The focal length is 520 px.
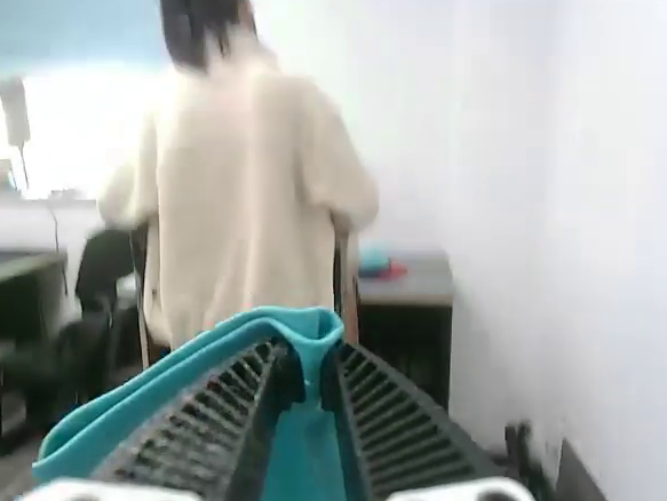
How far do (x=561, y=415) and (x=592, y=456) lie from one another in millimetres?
204

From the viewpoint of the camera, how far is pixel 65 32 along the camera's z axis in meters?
2.229

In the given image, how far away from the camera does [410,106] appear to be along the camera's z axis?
5.897 ft

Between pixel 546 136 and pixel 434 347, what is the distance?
78.6cm

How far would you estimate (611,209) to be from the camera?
1.197 meters

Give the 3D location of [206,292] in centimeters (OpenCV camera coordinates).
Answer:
(-25.0, 8.2, 102.5)

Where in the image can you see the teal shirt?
[293, 326]

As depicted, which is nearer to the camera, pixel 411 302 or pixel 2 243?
pixel 411 302

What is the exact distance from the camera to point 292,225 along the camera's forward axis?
1.001 meters

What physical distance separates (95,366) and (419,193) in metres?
1.261

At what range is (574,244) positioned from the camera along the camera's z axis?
4.564 ft

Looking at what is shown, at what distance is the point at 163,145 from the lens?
3.196 ft

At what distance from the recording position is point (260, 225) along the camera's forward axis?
963 mm

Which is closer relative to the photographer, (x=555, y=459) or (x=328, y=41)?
(x=555, y=459)

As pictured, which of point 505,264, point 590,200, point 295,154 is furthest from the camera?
point 505,264

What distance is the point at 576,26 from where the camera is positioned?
1.363 meters

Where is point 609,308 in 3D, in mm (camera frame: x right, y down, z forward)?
(638, 134, 1203)

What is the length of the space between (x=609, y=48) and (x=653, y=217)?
1.433ft
